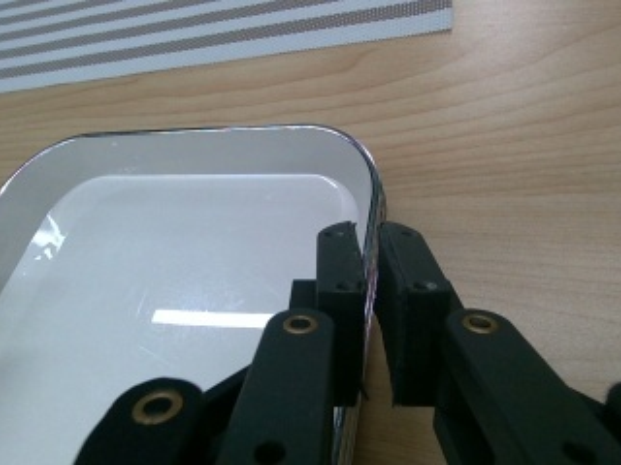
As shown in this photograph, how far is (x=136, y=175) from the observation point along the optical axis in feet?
0.602

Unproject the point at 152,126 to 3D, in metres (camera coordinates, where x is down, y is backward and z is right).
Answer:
(-0.054, -0.218, -0.080)

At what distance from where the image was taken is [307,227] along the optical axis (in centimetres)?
14.6

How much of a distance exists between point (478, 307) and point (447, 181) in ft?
0.160

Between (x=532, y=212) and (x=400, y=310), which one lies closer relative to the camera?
(x=400, y=310)

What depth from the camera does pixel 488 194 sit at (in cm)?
14.4

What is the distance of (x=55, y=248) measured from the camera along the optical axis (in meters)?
0.174

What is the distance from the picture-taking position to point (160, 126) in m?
0.216

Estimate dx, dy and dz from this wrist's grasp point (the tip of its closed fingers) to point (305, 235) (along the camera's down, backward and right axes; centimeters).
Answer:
(-0.8, -3.2, -1.6)

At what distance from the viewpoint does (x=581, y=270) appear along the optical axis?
12.3 centimetres

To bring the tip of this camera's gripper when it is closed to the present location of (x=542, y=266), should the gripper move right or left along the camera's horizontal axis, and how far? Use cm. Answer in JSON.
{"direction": "right", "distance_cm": 5.8}

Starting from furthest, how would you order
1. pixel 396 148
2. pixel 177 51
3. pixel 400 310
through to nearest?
pixel 177 51
pixel 396 148
pixel 400 310

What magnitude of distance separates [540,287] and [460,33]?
125mm

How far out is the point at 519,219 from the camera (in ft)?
0.447

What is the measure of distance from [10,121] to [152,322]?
20.3 centimetres

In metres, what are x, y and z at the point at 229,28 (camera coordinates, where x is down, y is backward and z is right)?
(-0.116, -0.241, -0.045)

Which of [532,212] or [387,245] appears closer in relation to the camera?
[387,245]

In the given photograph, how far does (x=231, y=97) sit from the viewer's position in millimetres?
211

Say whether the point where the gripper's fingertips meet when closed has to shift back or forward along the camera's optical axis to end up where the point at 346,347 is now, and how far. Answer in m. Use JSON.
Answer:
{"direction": "back", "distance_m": 0.036}

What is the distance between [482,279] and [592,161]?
0.191 feet

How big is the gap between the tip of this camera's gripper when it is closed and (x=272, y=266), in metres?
0.040

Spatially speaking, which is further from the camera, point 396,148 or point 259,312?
point 396,148

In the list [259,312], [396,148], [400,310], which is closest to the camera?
[400,310]

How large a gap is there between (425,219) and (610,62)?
9.8 centimetres

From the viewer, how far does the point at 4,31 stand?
33.5 cm

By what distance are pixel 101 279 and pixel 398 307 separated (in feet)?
0.430

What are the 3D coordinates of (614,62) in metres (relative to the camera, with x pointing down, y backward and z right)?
(-0.066, -0.156, 0.117)
